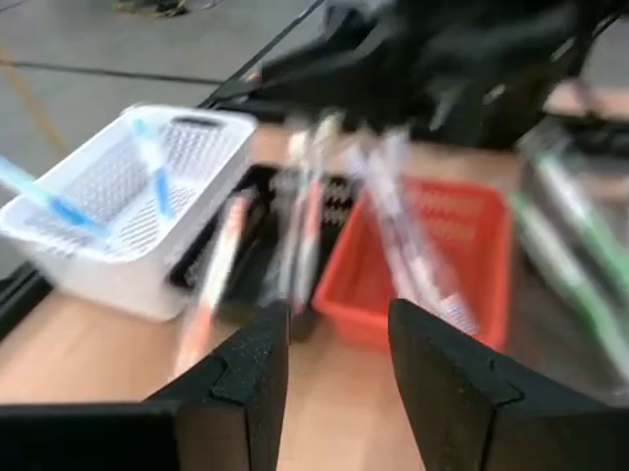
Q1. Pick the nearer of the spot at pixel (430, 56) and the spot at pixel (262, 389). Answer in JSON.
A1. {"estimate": "spot at pixel (262, 389)"}

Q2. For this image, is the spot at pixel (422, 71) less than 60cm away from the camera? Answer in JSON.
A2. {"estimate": true}

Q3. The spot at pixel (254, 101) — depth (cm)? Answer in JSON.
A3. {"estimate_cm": 56.9}

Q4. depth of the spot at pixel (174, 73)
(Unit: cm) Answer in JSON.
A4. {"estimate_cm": 287.6}

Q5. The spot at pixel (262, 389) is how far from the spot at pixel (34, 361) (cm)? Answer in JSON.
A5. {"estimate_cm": 33.1}

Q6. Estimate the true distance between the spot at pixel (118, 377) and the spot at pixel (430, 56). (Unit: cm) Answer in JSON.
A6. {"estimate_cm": 29.5}

